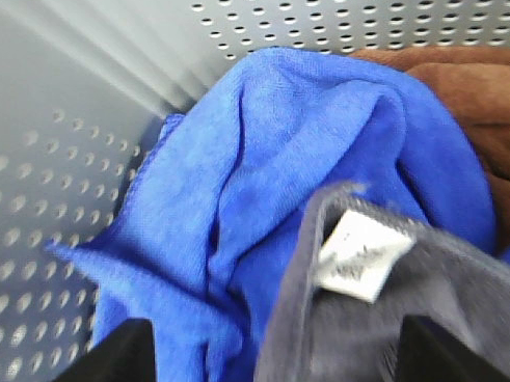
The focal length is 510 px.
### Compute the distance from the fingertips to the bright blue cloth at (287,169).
8.9 centimetres.

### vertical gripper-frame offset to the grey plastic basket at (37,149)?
Up by 3.5 centimetres.

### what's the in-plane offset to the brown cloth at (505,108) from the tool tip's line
Right by 9.5 centimetres / up by 4.0 centimetres.

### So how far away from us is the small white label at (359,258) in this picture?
17.0 centimetres.

